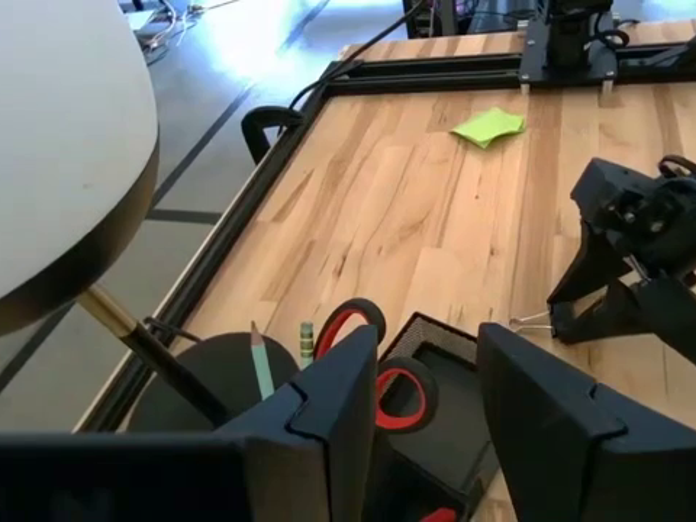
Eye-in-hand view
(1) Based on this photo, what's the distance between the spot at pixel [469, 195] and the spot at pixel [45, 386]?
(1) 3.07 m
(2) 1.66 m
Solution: 2
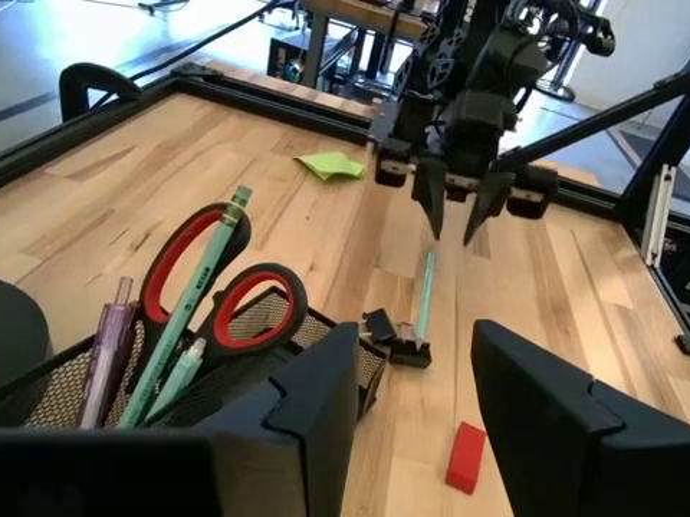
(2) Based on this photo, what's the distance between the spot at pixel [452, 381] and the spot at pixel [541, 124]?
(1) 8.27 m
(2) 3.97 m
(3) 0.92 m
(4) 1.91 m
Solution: 2
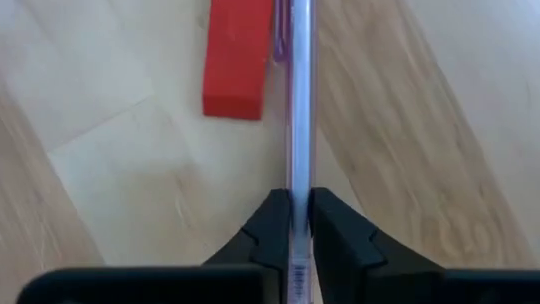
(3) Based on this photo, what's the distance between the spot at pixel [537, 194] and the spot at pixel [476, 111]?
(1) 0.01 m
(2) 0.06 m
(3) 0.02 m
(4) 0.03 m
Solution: 4
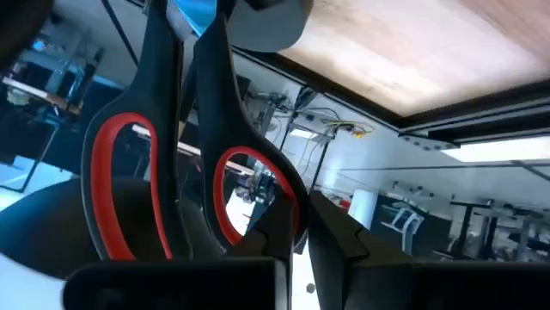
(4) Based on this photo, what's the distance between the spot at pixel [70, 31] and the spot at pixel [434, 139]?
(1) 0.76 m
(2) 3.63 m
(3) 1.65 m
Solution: 2
